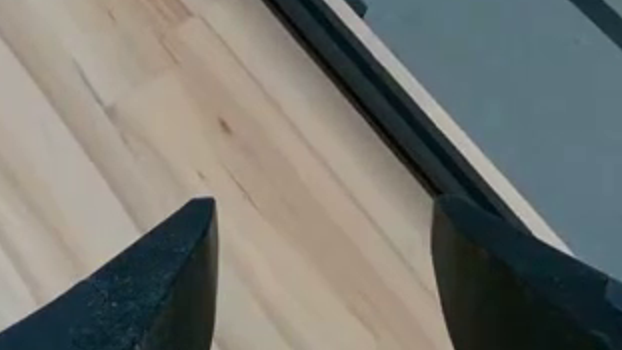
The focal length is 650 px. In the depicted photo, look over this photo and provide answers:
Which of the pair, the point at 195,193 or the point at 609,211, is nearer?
the point at 195,193

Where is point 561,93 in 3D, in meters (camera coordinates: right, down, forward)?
(0.547, -0.183, 1.444)

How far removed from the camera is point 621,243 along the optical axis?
4.401ft

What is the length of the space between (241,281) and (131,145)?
8.9 centimetres

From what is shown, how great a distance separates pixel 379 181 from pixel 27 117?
185mm

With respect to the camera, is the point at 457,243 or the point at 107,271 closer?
the point at 107,271

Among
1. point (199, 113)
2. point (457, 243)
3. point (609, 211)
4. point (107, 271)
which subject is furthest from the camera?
point (609, 211)

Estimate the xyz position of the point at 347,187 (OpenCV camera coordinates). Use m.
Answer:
(0.018, 0.006, 0.343)

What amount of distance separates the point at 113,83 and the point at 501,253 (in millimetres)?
291

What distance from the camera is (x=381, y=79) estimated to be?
35.0 centimetres

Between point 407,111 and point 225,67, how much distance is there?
10.2 cm

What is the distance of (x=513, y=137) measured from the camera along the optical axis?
4.544 feet

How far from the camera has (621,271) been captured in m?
1.32

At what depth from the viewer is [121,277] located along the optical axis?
0.07m

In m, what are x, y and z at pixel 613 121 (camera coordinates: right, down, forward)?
(0.654, -0.120, 1.438)

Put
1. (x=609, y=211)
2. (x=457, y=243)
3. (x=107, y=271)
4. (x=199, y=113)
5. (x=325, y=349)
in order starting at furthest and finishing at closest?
(x=609, y=211) → (x=199, y=113) → (x=325, y=349) → (x=457, y=243) → (x=107, y=271)

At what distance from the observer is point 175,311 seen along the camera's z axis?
2.94 inches

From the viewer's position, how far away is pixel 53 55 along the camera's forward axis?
0.34 metres

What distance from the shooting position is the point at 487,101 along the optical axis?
1405 mm

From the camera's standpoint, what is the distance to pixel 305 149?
0.34 metres

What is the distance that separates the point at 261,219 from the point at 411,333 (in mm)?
90

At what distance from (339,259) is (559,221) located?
1.12m
